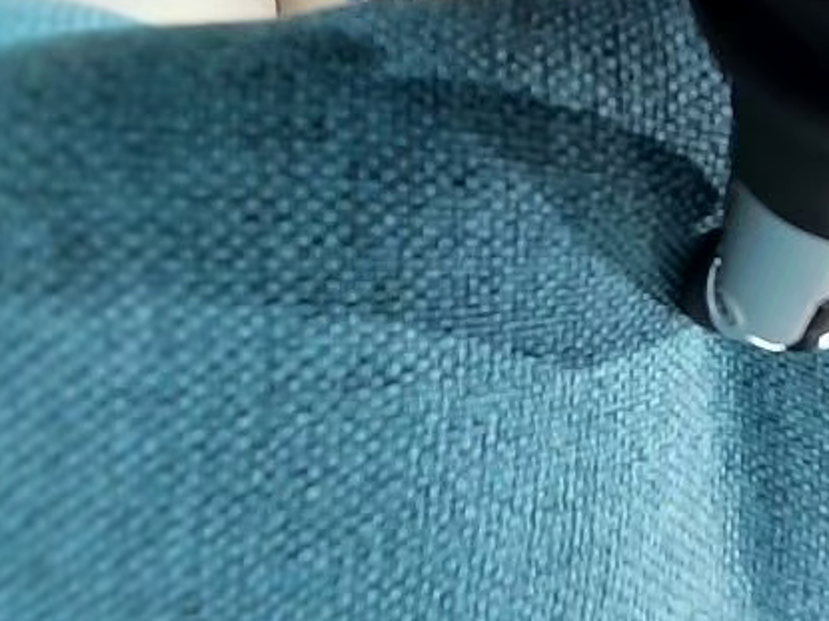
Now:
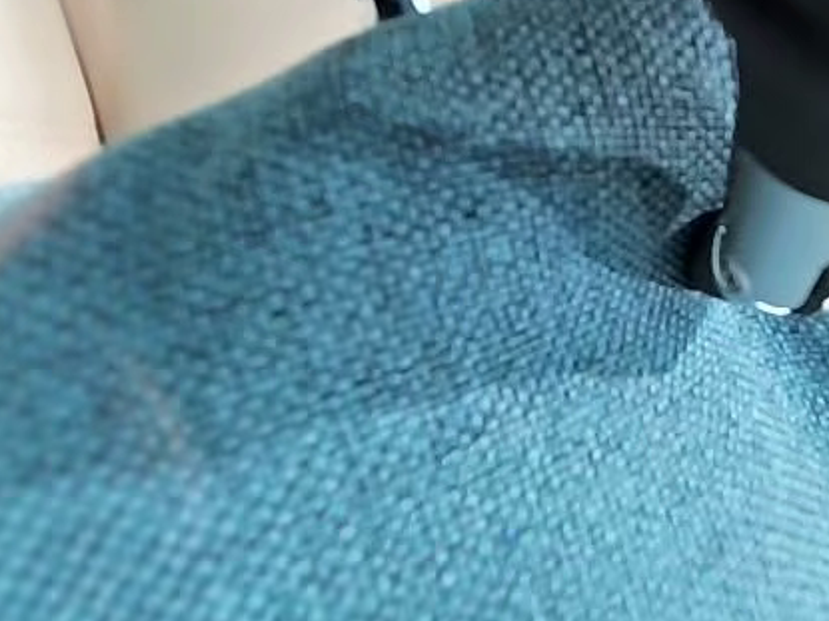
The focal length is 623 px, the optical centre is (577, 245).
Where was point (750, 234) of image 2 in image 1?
moved
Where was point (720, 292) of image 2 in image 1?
moved
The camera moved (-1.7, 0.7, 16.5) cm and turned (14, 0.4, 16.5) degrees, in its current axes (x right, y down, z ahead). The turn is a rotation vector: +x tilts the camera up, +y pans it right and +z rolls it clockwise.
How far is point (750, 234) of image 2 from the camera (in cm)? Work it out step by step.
In image 1: it moved, so can't triangulate
Depth ≈ 8.7 cm
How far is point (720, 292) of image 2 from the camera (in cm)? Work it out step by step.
In image 1: it moved, so can't triangulate
Depth ≈ 10.2 cm
